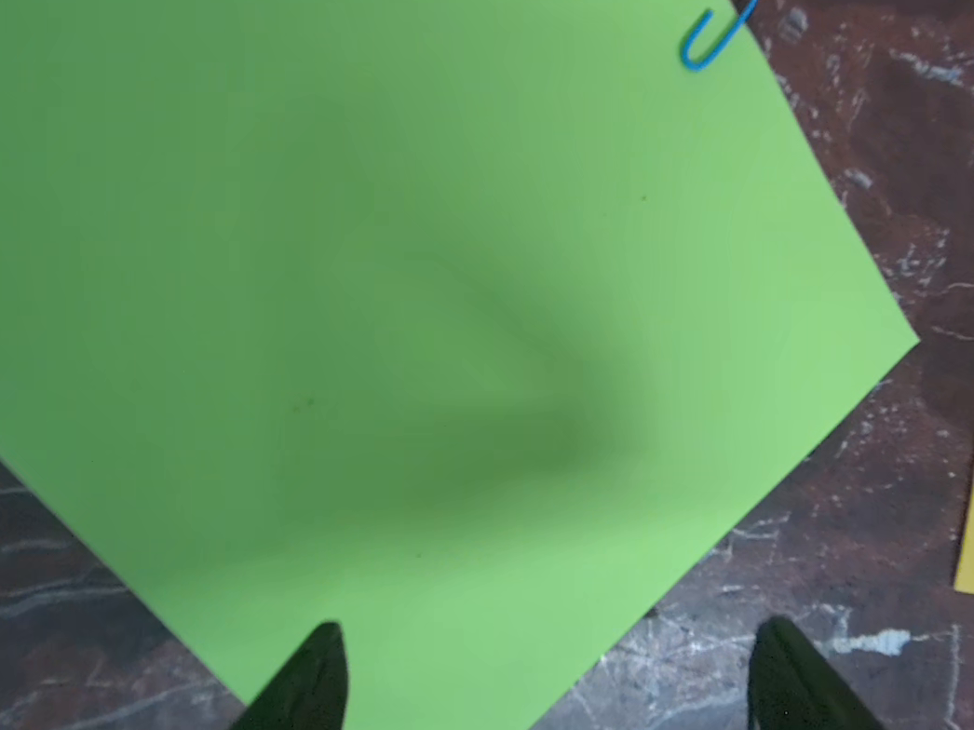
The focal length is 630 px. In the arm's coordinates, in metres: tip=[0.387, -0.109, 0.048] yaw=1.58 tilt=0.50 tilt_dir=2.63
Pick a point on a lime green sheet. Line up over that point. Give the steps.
Lime green sheet: pixel (258, 170)
Where the gripper would land: (512, 557)
Gap right in the picture ≈ -0.045 m
Gap up in the picture ≈ 0.069 m
Picture right, in the arm's axes = (cos(yaw), sin(yaw)) = (cos(1.58), sin(1.58)) = (-0.009, 1.000)
Picture up, in the arm's axes = (-sin(yaw), cos(yaw)) = (-1.000, -0.009)
Move = gap right × picture right + gap up × picture up = -0.045 × (-0.009, 1.000) + 0.069 × (-1.000, -0.009) = (-0.069, -0.046) m
New position = tip + move = (0.387, -0.109) + (-0.069, -0.046) = (0.318, -0.155) m
Distance to move = √((-0.069)² + (-0.046)²) = 0.083 m
Lined up already (within 0.02 m)? 0.083 ≥ 0.02, so no
